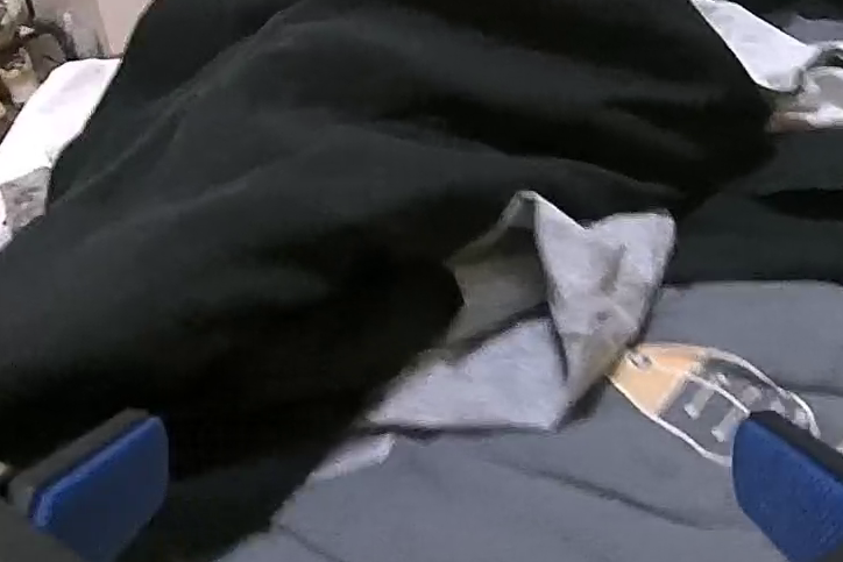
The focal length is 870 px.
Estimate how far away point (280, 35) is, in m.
0.425
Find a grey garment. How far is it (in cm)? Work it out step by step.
Pixel: (557, 297)
Endpoints: (460, 286), (608, 369)
Apparent size = sqrt((608 - 460)^2 + (369 - 286)^2) = 170 px
Physical size ≈ 7.4 cm
Depth = focal length * physical size / apparent size = 870 * 7.4 / 170 = 37.9 cm
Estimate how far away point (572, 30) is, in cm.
43.0
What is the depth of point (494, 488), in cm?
32.8
